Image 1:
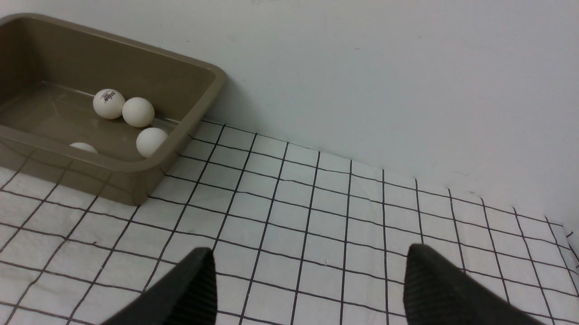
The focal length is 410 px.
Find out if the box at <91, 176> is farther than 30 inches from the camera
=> No
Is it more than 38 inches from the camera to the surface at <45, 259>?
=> No
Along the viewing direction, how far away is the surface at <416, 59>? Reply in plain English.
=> The estimated depth of the surface at <416, 59> from the camera is 19.0 inches.
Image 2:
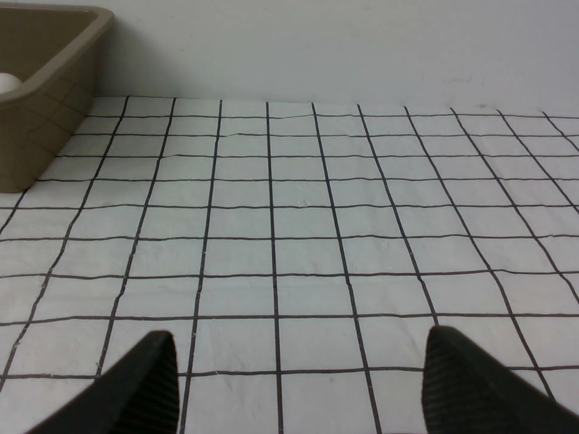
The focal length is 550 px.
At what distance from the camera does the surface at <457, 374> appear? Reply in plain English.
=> The surface at <457, 374> has a depth from the camera of 3.9 inches.
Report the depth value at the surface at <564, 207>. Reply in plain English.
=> From where the picture was taken, the surface at <564, 207> is about 17.1 inches away.
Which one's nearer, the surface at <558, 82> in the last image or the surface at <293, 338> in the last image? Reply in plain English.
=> Of the surface at <558, 82> in the last image and the surface at <293, 338> in the last image, the shallower in depth is the surface at <293, 338> in the last image.
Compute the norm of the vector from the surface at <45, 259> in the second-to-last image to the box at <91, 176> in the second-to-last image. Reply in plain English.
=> A straight line from the surface at <45, 259> in the second-to-last image to the box at <91, 176> in the second-to-last image would be 3.5 inches long.
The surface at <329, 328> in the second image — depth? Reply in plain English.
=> The image puts the surface at <329, 328> in the second image at a depth of 12.7 inches.
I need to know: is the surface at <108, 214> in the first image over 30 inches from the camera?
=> No
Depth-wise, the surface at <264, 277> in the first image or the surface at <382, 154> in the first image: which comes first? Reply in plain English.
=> In the depth comparison of the surface at <264, 277> in the first image and the surface at <382, 154> in the first image, the closer one is the surface at <264, 277> in the first image.
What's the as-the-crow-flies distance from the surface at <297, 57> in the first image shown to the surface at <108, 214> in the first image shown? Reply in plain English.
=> The real-world distance between the surface at <297, 57> in the first image shown and the surface at <108, 214> in the first image shown is approximately 11.3 inches.
